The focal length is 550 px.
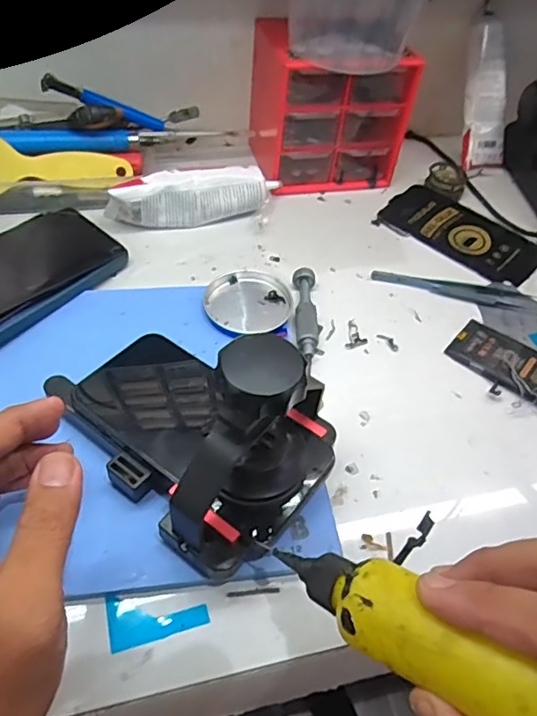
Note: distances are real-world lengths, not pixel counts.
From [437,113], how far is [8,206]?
0.456 meters

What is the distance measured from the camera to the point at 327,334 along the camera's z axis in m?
0.408

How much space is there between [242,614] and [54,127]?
0.417m

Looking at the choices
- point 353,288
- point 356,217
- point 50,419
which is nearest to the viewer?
point 50,419

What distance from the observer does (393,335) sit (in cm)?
41.1

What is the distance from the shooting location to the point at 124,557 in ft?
0.939

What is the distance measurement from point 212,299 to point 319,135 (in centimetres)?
20.7

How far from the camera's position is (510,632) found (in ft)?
0.555

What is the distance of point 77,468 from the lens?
0.773 ft

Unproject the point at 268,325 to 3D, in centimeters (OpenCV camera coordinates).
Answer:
(0.0, -2.3, 39.8)

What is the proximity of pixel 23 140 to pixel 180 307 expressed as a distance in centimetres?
21.1

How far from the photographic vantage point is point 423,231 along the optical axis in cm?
50.3

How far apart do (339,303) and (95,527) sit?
24.2cm

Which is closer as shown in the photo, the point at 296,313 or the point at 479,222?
the point at 296,313

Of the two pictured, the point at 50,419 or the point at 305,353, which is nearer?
the point at 50,419

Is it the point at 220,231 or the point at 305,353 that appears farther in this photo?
the point at 220,231

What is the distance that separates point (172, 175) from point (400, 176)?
0.807 ft

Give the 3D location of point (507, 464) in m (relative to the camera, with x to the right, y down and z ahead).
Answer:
(0.153, 0.068, 0.350)

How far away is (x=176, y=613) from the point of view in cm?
27.4

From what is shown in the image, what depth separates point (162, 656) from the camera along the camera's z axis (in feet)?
0.859

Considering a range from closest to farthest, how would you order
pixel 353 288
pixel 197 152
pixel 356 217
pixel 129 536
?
1. pixel 129 536
2. pixel 353 288
3. pixel 356 217
4. pixel 197 152

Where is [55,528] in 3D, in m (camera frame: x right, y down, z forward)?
(-0.084, 0.067, 0.217)

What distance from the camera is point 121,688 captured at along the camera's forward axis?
9.93 inches
